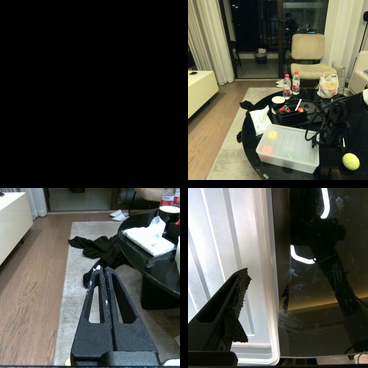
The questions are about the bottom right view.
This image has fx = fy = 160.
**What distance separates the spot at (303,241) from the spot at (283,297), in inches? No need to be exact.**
approximately 3 in

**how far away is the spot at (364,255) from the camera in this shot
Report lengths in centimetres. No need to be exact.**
approximately 17 cm

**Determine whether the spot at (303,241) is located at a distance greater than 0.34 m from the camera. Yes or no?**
no

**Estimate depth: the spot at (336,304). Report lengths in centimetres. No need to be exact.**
approximately 21 cm

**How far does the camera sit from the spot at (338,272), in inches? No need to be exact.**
approximately 7 in

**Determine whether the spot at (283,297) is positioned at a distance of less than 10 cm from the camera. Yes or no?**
no

